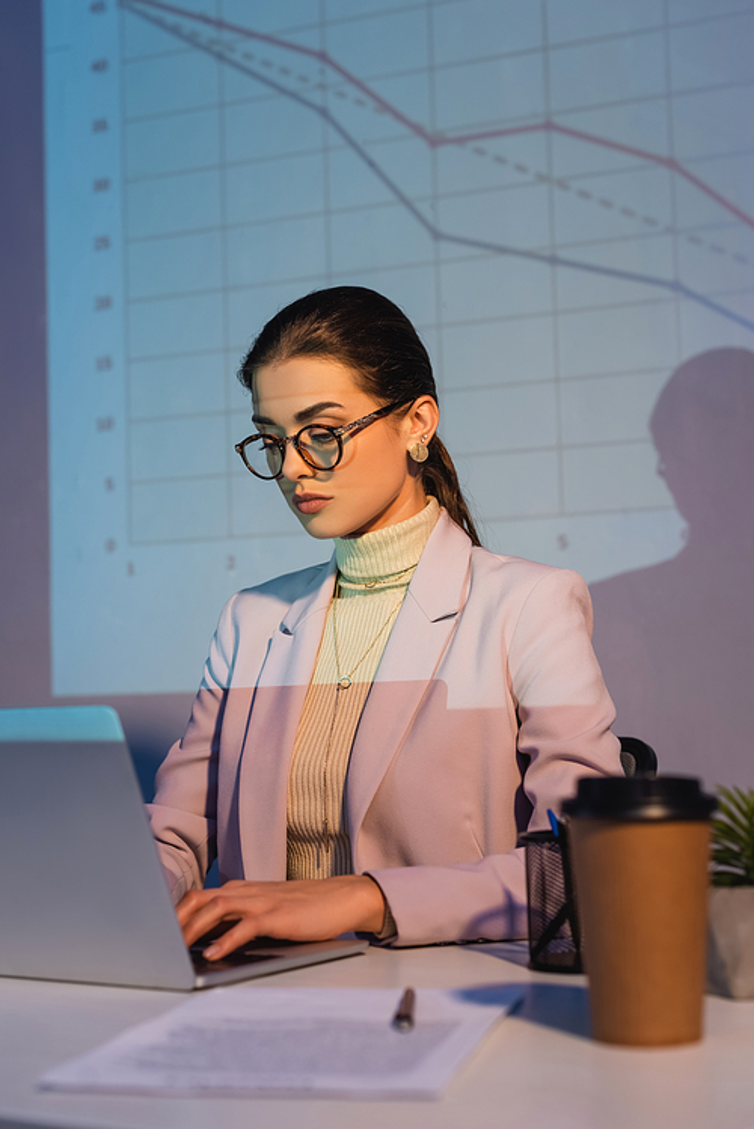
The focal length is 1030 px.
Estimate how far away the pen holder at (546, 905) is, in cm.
79.6
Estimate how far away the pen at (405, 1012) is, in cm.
60.7
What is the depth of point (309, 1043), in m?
0.58
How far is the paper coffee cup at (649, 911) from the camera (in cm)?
57.4
